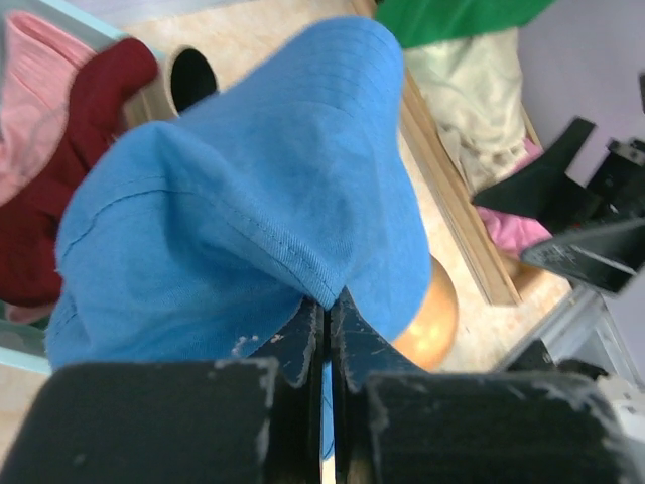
Can you tell how far the surface at column 338, row 82 is from the camera? Roughly is fine. Say it as you would aloud.
seventeen centimetres
The surface at column 323, row 289 — depth? Roughly is fine. Say it as you would aloud.
twelve centimetres
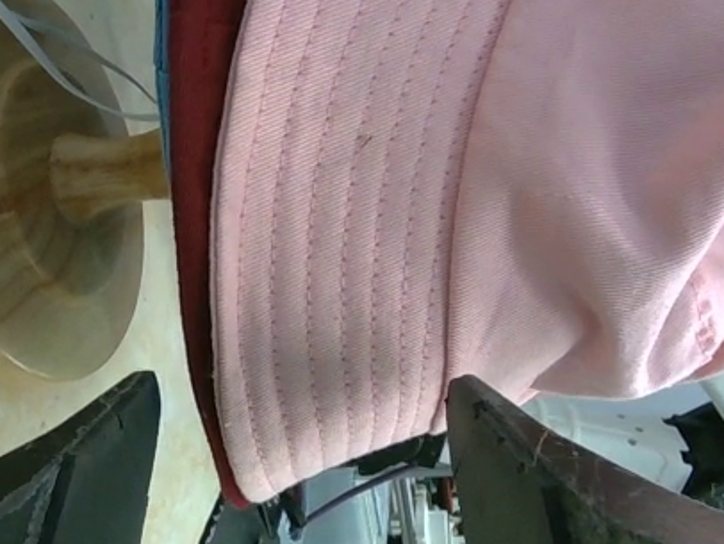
Can you tell how far the surface at column 633, row 93 is from the camera? Roughly is fine. Say it as you would aloud.
fifteen centimetres
The surface at column 493, row 140 — depth? Roughly is fine. Say it as you would aloud.
fifteen centimetres
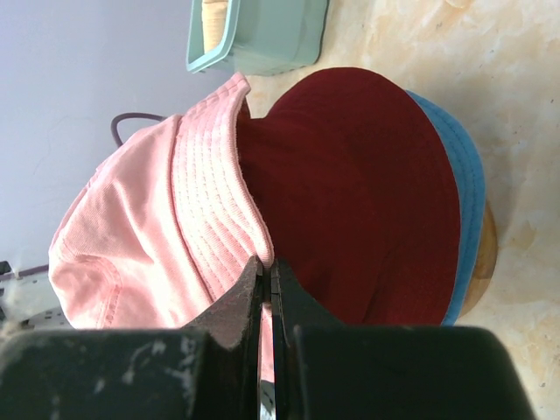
Can you tell how far the surface at column 73, row 24 is from the camera? Roughly is fine. Say it as you would aloud.
sixty-seven centimetres
The surface at column 450, row 111 — depth? Roughly is fine. Say it as you would aloud.
thirty centimetres
